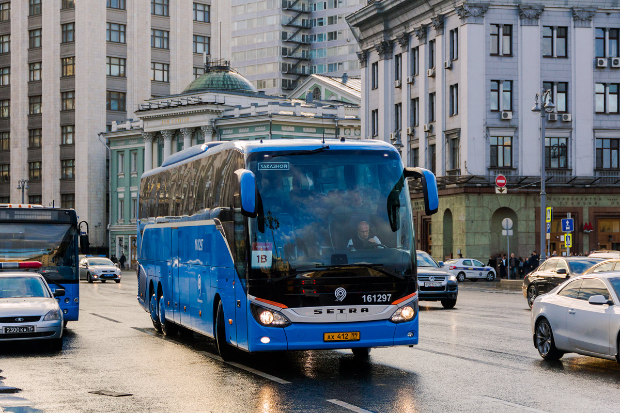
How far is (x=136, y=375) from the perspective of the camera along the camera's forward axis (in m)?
13.0

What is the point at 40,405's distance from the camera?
10500 millimetres

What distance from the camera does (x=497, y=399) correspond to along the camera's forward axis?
10.5 m

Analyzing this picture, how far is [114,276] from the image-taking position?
52344 millimetres

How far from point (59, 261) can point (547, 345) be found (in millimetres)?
10344

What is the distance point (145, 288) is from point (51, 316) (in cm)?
499

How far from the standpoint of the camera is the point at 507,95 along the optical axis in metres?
52.8

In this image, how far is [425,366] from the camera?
13.5 meters

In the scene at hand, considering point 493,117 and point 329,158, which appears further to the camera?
point 493,117

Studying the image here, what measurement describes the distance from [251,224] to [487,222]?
41551mm

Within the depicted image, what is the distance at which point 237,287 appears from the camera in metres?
13.0

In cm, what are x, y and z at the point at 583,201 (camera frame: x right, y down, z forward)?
(1546, -31, 5312)

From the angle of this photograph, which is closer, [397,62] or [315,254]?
[315,254]

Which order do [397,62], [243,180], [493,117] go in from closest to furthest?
[243,180]
[493,117]
[397,62]

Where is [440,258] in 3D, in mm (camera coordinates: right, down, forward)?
(7663, 3068, 55000)

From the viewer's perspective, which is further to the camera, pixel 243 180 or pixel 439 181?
pixel 439 181

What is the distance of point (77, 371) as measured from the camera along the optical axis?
13.5m

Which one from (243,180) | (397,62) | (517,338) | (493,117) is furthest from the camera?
(397,62)

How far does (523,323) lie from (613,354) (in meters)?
8.52

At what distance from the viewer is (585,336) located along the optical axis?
12.9 m

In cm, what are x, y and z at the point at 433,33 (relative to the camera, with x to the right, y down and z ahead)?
(743, -1045, 5669)

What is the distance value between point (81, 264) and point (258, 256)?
146ft

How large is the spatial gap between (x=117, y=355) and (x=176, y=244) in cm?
275
